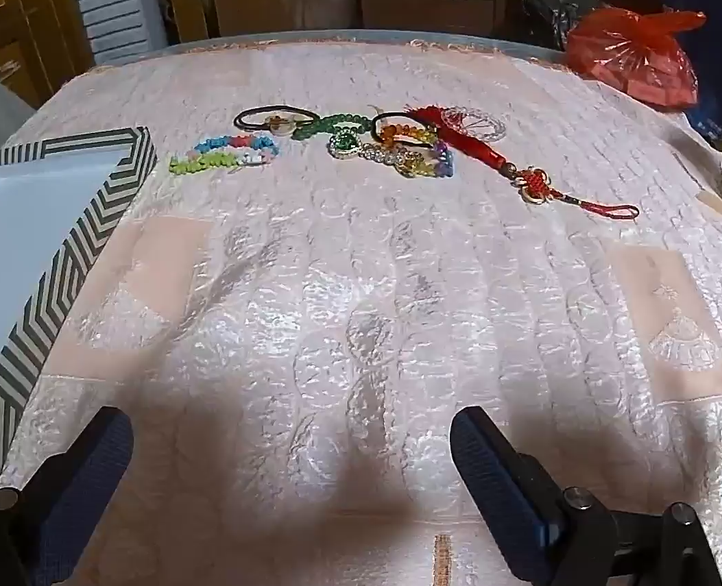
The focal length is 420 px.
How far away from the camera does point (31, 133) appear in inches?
15.40

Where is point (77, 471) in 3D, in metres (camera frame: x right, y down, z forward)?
(-0.057, 0.038, 0.066)

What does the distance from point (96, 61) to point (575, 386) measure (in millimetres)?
1327

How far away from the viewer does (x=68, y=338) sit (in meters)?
0.21

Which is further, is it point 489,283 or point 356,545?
point 489,283

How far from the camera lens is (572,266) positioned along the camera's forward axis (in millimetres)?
266

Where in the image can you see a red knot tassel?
(533, 175)

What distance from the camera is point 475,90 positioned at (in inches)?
17.28

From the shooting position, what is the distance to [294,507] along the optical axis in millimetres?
164

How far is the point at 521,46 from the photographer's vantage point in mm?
596

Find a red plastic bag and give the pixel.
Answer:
(635,52)

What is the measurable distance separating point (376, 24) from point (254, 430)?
0.94 metres

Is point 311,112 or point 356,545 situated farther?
point 311,112

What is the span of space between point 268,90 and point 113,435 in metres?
0.43

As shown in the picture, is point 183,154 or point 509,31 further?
point 509,31

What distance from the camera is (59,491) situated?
0.06 meters

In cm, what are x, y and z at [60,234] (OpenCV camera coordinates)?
(-23.1, -4.7, 26.5)

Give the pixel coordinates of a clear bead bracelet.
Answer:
(478,124)

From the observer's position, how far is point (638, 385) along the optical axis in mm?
208

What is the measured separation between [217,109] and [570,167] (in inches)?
14.05
